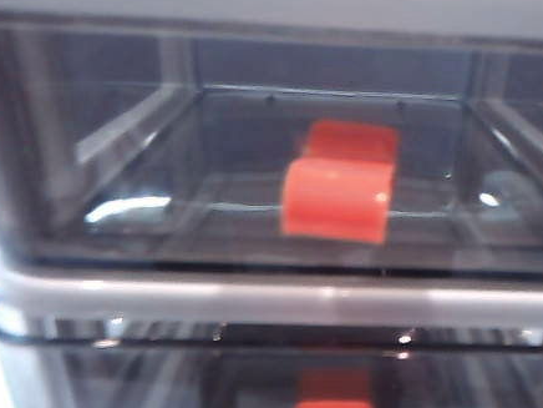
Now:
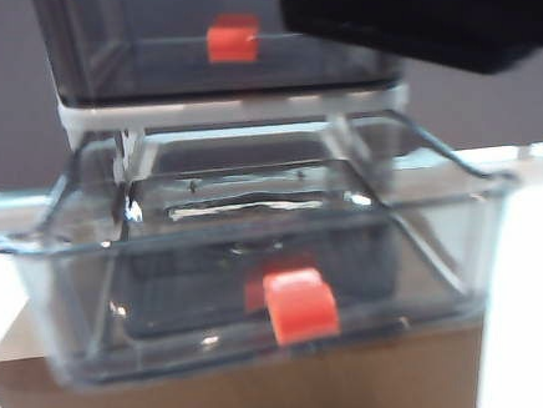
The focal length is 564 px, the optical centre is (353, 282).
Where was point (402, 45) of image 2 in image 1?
moved
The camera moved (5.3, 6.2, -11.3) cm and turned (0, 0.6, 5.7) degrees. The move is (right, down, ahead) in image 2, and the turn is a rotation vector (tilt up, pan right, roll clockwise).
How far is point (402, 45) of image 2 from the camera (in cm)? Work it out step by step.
Match in image 1: it moved, so can't triangulate
Estimated depth ≈ 17.9 cm
